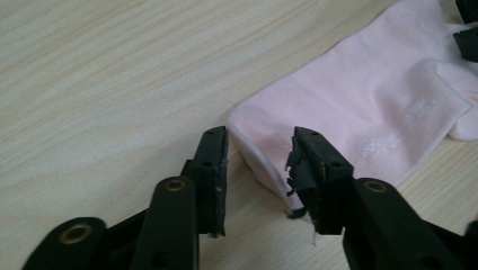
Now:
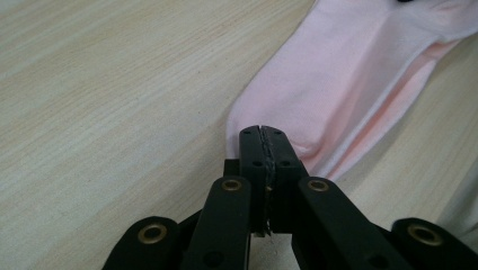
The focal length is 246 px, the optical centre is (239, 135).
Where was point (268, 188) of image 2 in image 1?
on the gripper
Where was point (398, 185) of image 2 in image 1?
out of view
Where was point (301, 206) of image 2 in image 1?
on the gripper
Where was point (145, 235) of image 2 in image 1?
on the gripper
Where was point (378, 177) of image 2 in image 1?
out of view
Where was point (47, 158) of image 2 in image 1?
out of view
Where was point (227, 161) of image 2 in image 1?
on the gripper
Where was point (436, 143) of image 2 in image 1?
out of view
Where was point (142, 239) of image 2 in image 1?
on the gripper
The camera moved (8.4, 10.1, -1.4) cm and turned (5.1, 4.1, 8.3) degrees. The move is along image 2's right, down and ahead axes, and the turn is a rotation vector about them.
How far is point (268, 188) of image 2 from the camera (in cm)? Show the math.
In image 1: it moves with the camera, so can't triangulate
Estimated depth ~ 7.9 cm
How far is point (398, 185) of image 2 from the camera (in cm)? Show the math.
In image 1: out of view, so can't triangulate
Estimated depth ~ 12.3 cm
